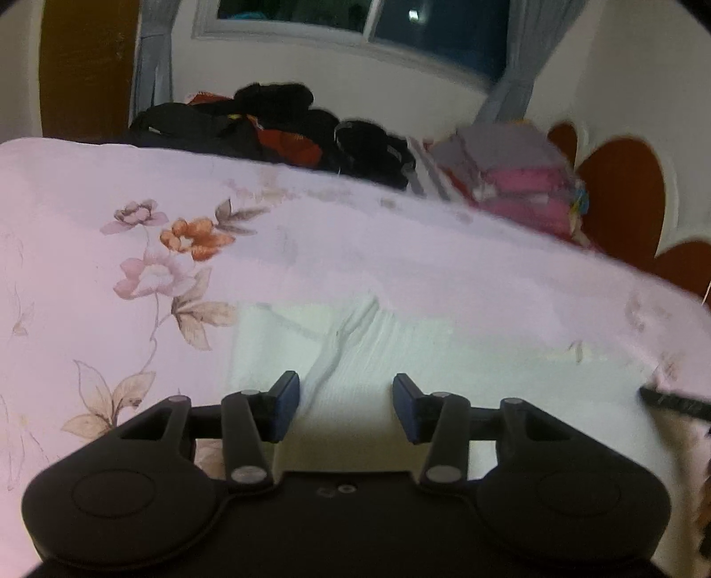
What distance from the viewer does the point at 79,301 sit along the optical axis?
171 millimetres

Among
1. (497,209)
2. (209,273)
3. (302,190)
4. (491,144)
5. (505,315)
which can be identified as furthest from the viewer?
(491,144)

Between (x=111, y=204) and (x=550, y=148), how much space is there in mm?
1618

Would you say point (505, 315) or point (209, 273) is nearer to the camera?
point (209, 273)

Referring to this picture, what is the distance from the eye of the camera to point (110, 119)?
133.1cm

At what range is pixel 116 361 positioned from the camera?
0.520 ft

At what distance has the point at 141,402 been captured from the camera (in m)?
0.150

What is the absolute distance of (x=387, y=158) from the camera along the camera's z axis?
3.423 feet

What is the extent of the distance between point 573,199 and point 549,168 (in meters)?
0.175

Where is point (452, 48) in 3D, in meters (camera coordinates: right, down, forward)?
(0.556, -1.344, 1.308)

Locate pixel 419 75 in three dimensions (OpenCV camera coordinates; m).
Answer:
(0.375, -1.188, 1.415)

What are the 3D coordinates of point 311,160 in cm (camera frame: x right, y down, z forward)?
(-10.9, -42.5, 93.0)

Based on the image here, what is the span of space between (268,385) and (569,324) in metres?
0.297

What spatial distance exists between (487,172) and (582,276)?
0.964m

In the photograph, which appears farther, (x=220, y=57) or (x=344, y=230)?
(x=220, y=57)

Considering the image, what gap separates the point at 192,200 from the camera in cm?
26.6

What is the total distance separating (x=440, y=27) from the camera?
123.0 centimetres

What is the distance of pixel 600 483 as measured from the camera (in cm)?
4.6

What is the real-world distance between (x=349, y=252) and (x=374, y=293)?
47 mm

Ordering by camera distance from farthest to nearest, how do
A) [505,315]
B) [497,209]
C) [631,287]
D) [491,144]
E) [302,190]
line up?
1. [491,144]
2. [497,209]
3. [631,287]
4. [302,190]
5. [505,315]

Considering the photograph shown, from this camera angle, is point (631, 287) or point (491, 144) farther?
point (491, 144)

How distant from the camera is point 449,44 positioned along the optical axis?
1295 millimetres

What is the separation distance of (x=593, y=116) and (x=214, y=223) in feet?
6.322
